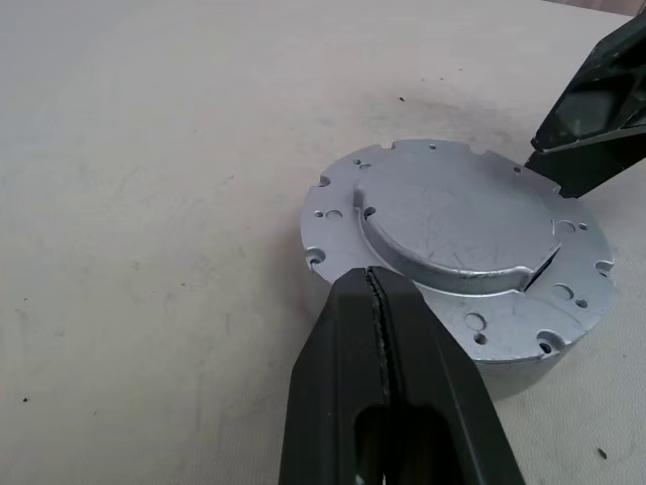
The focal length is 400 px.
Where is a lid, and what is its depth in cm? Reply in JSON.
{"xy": [459, 223], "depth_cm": 11.6}
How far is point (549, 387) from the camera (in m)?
0.124
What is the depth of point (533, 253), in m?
0.109
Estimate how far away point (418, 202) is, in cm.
12.2
